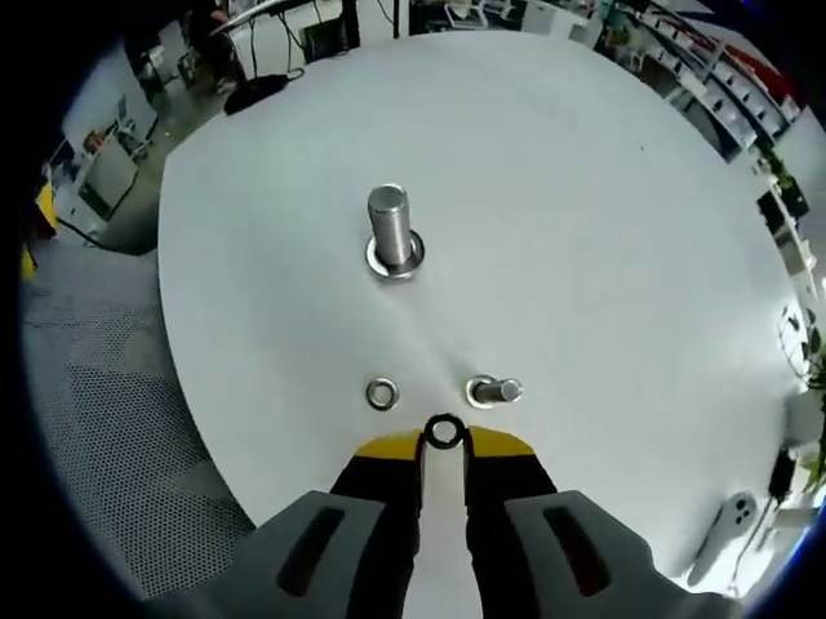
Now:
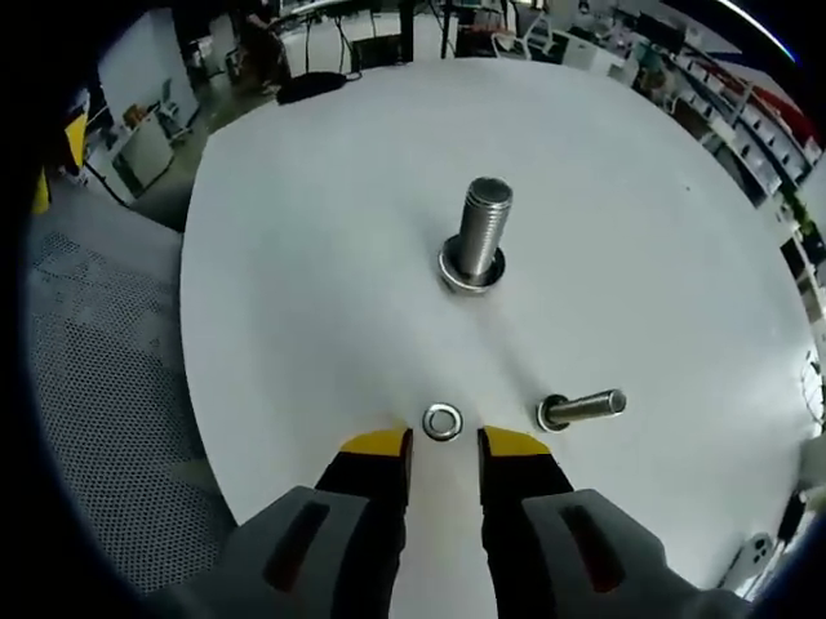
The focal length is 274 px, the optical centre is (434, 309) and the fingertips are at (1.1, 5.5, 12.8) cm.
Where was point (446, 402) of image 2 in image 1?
[385, 377]
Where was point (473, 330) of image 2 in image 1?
[403, 313]
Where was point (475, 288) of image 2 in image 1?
[399, 275]
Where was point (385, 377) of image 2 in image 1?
[335, 361]
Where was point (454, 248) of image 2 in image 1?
[375, 244]
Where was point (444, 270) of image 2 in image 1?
[371, 263]
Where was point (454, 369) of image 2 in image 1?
[390, 349]
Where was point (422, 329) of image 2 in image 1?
[360, 317]
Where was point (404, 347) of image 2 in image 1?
[347, 334]
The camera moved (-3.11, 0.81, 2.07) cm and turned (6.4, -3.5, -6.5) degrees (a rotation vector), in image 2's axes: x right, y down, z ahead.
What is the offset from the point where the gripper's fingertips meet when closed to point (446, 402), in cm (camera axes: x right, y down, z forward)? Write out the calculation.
Match in image 1: (385, 377)
Lens distortion: small
With the camera's turn undone = (385, 377) rotated by (-6.4, 3.5, 6.5) degrees = (391, 404)
Shift in x = 391 - 446 = -55 px
Pixels from centre = 391 - 434 = -43 px
Depth = (focal length * move right - pixels from centre * move ahead) / shift = (274 * (-3.11) - (-43) * 2.07) / (-55) = (-852.14 - (-89.01)) / (-55) = -763.13 / (-55) = 13.9 cm
Right of the camera ≈ 0.6 cm
Down from the camera ≈ 4.9 cm
From the fingertips = (right, down, depth) - fingertips = (0.6, 4.9, 13.9) - (1.1, 5.5, 12.8) = (-0.5, -0.6, 1.1) cm
Would the fingertips close on that exact spot? maybe
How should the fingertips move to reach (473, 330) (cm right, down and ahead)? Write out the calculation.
Match in image 1: (403, 313)
Lens distortion: small
With the camera's turn undone = (403, 313) rotated by (-6.4, 3.5, 6.5) degrees = (418, 341)
Shift in x = 418 - 473 = -55 px
Pixels from centre = 418 - 434 = -16 px
Depth = (focal length * move right - pixels from centre * move ahead) / shift = (274 * (-3.11) - (-16) * 2.07) / (-55) = (-852.14 - (-33.12)) / (-55) = -819.02 / (-55) = 14.9 cm
Right of the camera = (x - centre x) * depth / focal length = (473 - 434) * 14.9 / 274 = 2.1 cm
Down from the camera = (y - centre y) * depth / focal length = (330 - 309) * 14.9 / 274 = 1.1 cm
From the fingertips = (right, down, depth) - fingertips = (2.1, 1.1, 14.9) - (1.1, 5.5, 12.8) = (1.0, -4.4, 2.1) cm
Would the fingertips close on that exact spot? no
